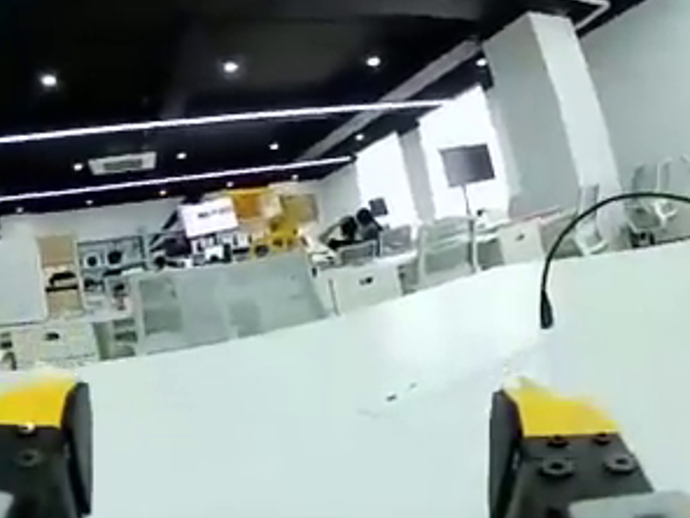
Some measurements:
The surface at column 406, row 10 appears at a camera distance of 377.9 cm.
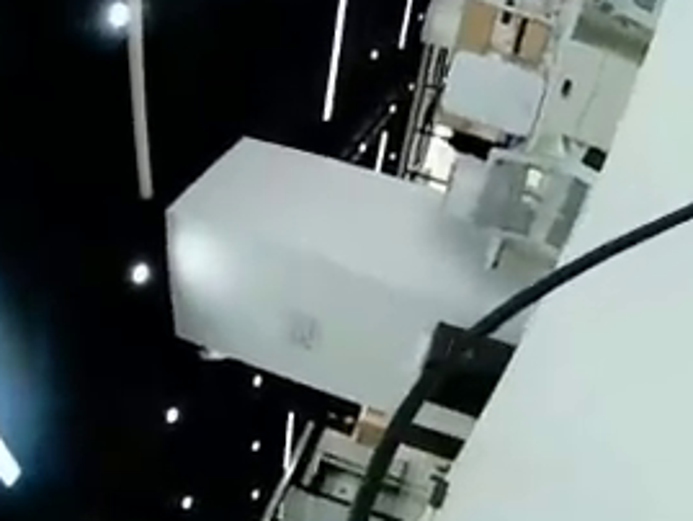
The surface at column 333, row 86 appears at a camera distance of 463.3 cm.
